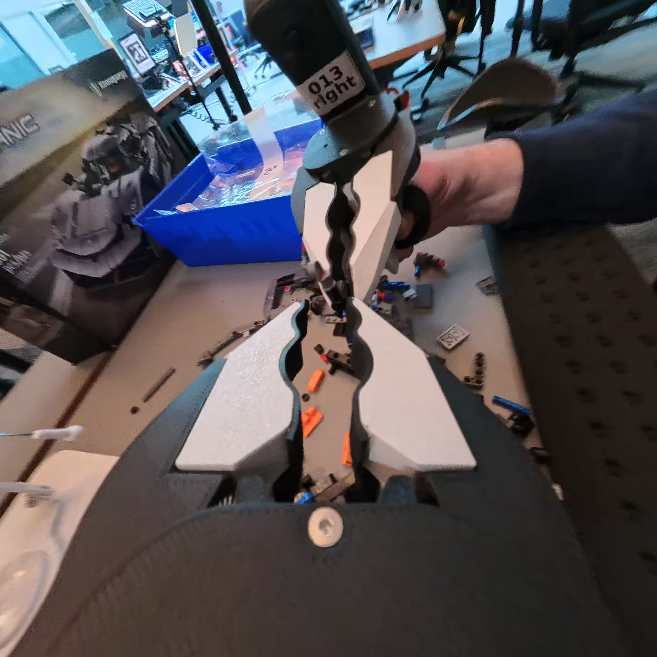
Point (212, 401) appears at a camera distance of 0.078 m.
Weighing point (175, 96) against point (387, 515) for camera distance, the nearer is point (387, 515).
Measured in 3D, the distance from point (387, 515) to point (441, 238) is 0.349 m.
